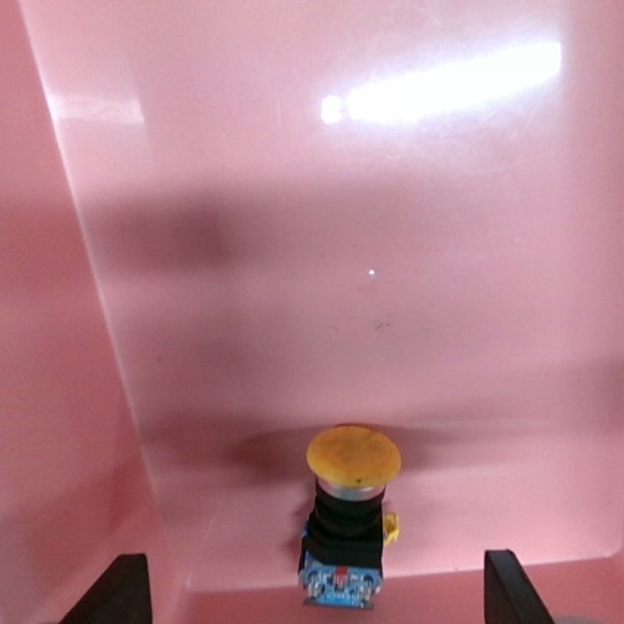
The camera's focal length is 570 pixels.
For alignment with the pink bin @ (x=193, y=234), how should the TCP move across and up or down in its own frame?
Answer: Left: 5.3 cm; up: 10.0 cm.
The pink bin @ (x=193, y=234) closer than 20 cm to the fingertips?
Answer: Yes.
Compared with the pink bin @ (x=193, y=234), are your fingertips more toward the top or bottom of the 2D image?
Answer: Bottom.
